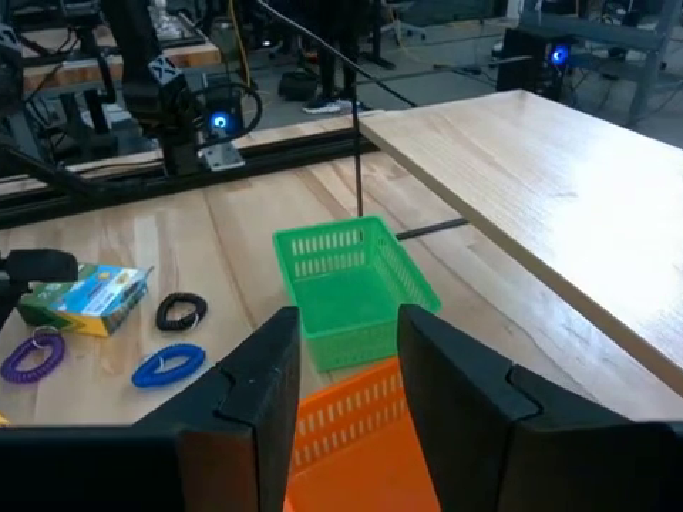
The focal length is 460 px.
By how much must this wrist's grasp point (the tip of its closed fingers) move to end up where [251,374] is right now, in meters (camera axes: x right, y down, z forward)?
(-0.018, 0.000, -0.039)

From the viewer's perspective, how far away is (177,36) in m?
1.62

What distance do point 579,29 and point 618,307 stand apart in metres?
3.57

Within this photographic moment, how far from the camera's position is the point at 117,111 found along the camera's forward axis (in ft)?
8.69

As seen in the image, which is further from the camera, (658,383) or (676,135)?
(676,135)

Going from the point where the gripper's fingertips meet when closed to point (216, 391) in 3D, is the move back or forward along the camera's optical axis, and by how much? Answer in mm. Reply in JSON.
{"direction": "back", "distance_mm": 45}

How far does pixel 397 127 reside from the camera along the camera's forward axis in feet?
1.43

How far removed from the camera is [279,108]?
3.26 metres

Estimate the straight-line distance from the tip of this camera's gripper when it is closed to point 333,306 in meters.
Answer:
0.34

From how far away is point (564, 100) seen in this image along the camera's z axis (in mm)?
3244

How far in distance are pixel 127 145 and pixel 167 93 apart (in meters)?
2.20

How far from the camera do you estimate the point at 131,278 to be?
1.473 ft

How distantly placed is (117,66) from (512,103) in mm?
1373

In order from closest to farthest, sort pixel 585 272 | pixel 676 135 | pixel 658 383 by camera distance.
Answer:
pixel 585 272
pixel 658 383
pixel 676 135

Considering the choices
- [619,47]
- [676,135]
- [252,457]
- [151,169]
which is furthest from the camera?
[619,47]

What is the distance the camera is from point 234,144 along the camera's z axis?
761 mm

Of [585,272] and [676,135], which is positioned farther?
[676,135]

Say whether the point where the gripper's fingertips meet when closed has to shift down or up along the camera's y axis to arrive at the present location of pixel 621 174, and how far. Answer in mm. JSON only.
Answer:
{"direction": "up", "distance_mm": 77}

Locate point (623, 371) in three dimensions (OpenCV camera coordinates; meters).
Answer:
(0.224, 0.092, 0.379)

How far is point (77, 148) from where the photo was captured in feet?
8.15

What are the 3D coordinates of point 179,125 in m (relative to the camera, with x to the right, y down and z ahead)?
(-0.219, -0.176, 0.614)

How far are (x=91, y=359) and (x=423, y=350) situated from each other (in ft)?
1.30

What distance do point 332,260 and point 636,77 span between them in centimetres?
323.1

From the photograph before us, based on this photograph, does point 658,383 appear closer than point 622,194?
No

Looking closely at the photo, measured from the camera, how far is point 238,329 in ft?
1.40

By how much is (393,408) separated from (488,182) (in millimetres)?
174

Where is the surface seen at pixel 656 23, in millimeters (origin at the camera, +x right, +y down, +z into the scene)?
(1838, -1360, 2789)
